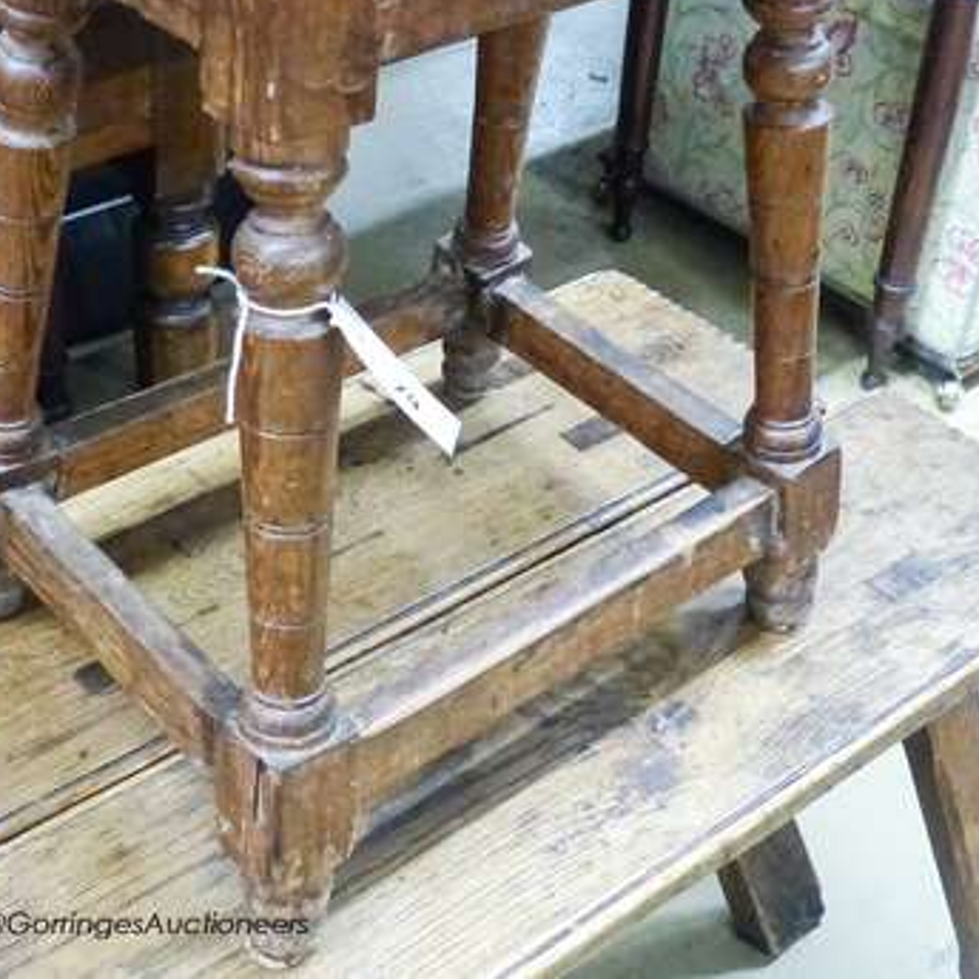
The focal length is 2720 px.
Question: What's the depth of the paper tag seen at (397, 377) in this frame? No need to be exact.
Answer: 4 feet

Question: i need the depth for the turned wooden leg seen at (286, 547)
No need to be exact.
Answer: 4 feet

